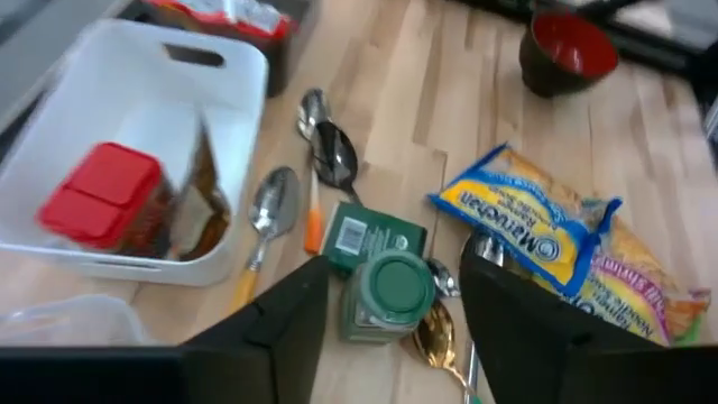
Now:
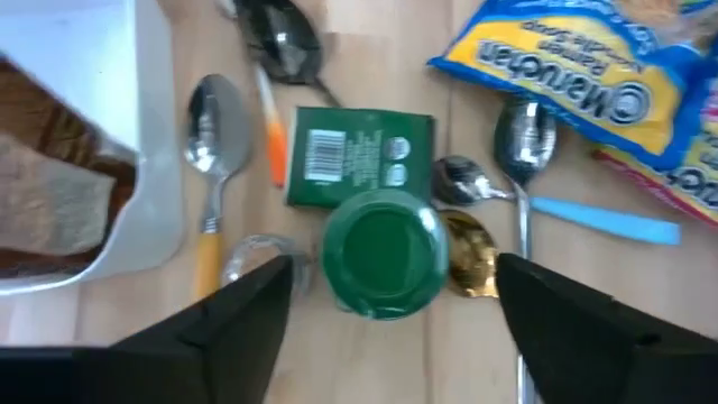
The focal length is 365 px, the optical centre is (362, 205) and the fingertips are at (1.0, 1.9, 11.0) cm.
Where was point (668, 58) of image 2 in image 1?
[570, 227]
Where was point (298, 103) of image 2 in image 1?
[340, 199]
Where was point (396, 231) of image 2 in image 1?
[405, 273]
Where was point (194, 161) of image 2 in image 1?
[254, 218]
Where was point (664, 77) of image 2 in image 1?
[568, 238]
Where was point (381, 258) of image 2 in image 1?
[395, 286]
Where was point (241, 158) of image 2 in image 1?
[288, 225]
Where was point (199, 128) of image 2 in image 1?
[266, 197]
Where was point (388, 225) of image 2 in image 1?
[401, 267]
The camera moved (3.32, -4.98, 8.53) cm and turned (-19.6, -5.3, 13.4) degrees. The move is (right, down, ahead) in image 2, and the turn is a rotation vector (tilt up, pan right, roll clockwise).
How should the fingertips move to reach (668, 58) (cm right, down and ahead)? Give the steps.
Same point in image 1: (570, 227)
Lens distortion: small
Corrected for the turn = (570, 227) rotated by (19.6, 5.3, -13.4) degrees = (617, 37)
Shift in x = 617 − 668 = -51 px
Pixels from centre = 617 − 362 = 255 px
Depth = (focal length × move right − pixels from centre × move ahead) ÷ shift = (365 × 3.32 − 255 × 8.53) ÷ (-51) = (1211.8 − 2175.15) ÷ (-51) = -963.35 ÷ (-51) = 18.9 cm
Right of the camera ≈ 16.1 cm
Down from the camera ≈ -7.8 cm
From the fingertips = (right, down, depth) − fingertips = (16.1, -7.8, 18.9) − (1.0, 1.9, 11.0) = (15.1, -9.7, 7.9) cm
Between the fingers? no
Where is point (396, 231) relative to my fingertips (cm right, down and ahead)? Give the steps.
Same point in image 1: (405, 273)
Lens distortion: small
Corrected for the turn = (405, 273) rotated by (19.6, 5.3, -13.4) degrees = (440, 132)
Shift in y = 132 − 231 = -99 px
Pixels from centre = 132 − 205 = -73 px
Depth = (focal length × move down − pixels from centre × move ahead) ÷ shift = (365 × (-4.98) − (-73) × 8.53) ÷ (-99) = (-1817.7 − (-622.69)) ÷ (-99) = -1195.01 ÷ (-99) = 12.1 cm
Right of the camera = (x − centre x) × depth ÷ focal length = (396 − 362) × 12.1 ÷ 365 = 1.1 cm
Down from the camera = (y − centre y) × depth ÷ focal length = (231 − 205) × 12.1 ÷ 365 = 0.9 cm
From the fingertips = (right, down, depth) − fingertips = (1.1, 0.9, 12.1) − (1.0, 1.9, 11.0) = (0.1, -1.0, 1.1) cm
Between the fingers? maybe
